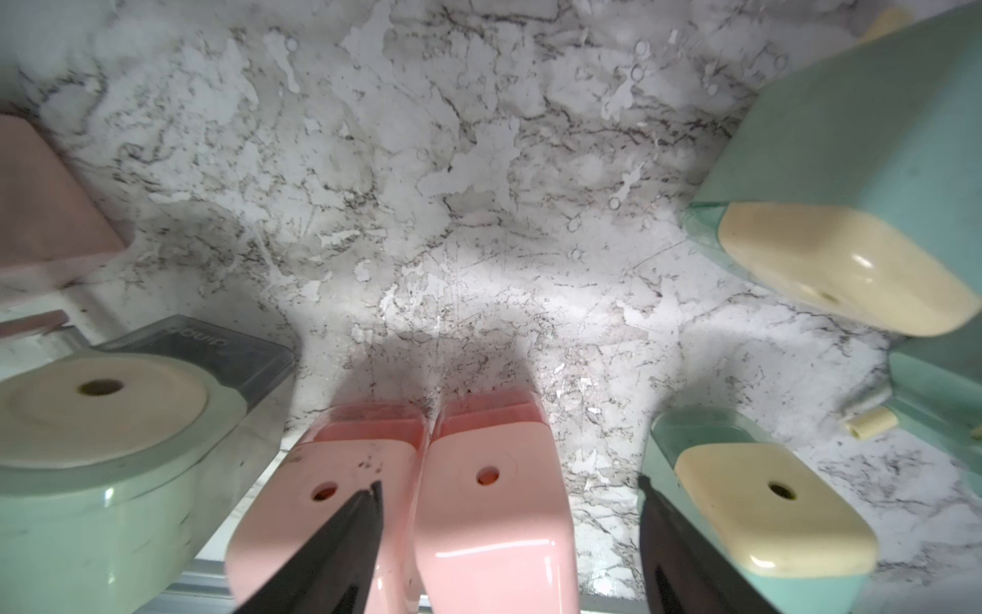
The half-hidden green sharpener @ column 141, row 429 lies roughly ten centimetres from the fingertips.
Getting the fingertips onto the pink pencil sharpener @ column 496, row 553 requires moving zero centimetres to the left, two centimetres down and zero centimetres back.
